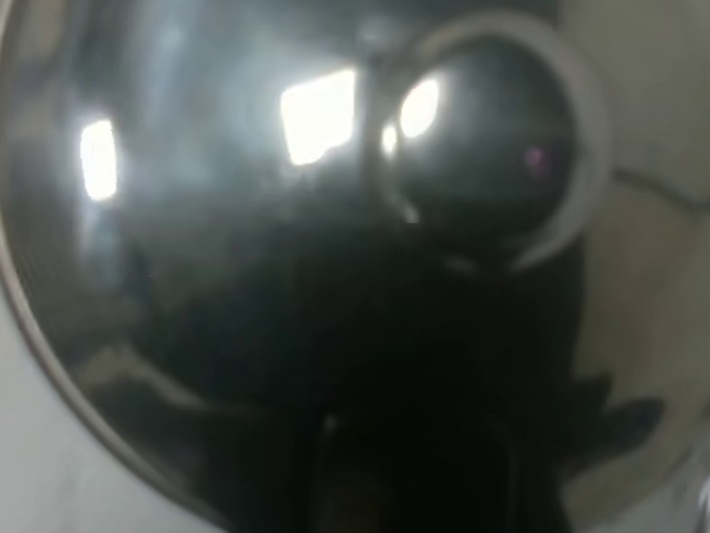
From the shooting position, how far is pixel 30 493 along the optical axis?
283mm

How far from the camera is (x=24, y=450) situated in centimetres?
28.3

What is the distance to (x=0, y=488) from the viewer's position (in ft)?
0.919

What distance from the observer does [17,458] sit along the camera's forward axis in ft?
0.924
